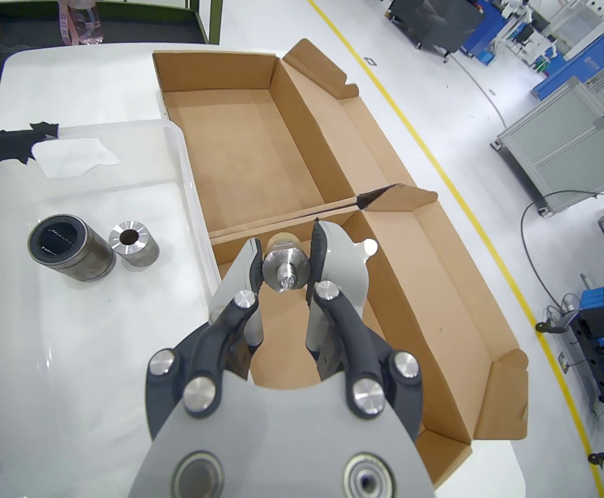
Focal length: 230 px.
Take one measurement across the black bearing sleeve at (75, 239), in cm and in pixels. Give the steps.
True size ~ 5.4 cm
Opposite edges: (61, 273), (84, 221)
Size in the image = sqrt((84 - 61)**2 + (273 - 221)**2) = 57 px
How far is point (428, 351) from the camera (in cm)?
27.3
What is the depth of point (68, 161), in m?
0.235
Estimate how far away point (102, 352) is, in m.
0.232
